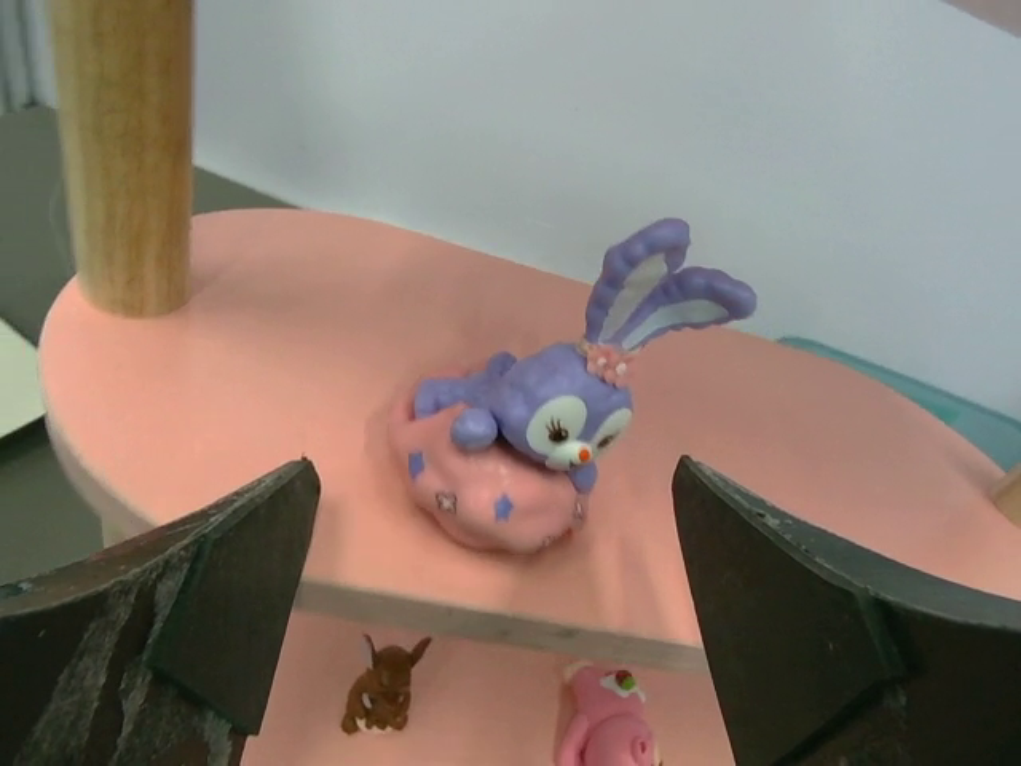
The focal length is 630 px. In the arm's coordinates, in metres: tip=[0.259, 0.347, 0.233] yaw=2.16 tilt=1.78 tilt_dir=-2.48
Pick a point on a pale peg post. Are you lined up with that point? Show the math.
Pale peg post: at (122, 51)
Where the gripper would land if lowered vertically: (494, 473)
Error right in the picture ≈ -0.103 m
Error up in the picture ≈ 0.047 m
Picture right, in the arm's axes = (cos(yaw), sin(yaw)) = (cos(2.16), sin(2.16)) = (-0.556, 0.831)
Picture up, in the arm's axes = (-sin(yaw), cos(yaw)) = (-0.831, -0.556)
Move = error right * picture right + error up * picture up = -0.103 * (-0.556, 0.831) + 0.047 * (-0.831, -0.556) = (0.018, -0.112) m
Target = tip + move = (0.259, 0.347) + (0.018, -0.112) = (0.277, 0.235) m
Length of the move = sqrt(0.018^2 + (-0.112)^2) = 0.113 m
Lined up (within 0.02 m)? 0.113 >= 0.02, so no
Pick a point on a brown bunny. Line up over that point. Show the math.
Brown bunny: at (380, 693)
Where the gripper would land if lowered vertically: (494, 473)
Error right in the picture ≈ -0.001 m
Error up in the picture ≈ 0.021 m, after correcting for the viewing angle (in raw pixels, the point is below the landing spot)
Picture right, in the arm's axes = (cos(yaw), sin(yaw)) = (cos(2.16), sin(2.16)) = (-0.556, 0.831)
Picture up, in the arm's axes = (-sin(yaw), cos(yaw)) = (-0.831, -0.556)
Move = error right * picture right + error up * picture up = -0.001 * (-0.556, 0.831) + 0.021 * (-0.831, -0.556) = (-0.017, -0.013) m
Target = tip + move = (0.259, 0.347) + (-0.017, -0.013) = (0.242, 0.334) m
Length of the move = sqrt((-0.017)^2 + (-0.013)^2) = 0.021 m
Lined up before moving (within 0.02 m)? 0.021 >= 0.02, so no
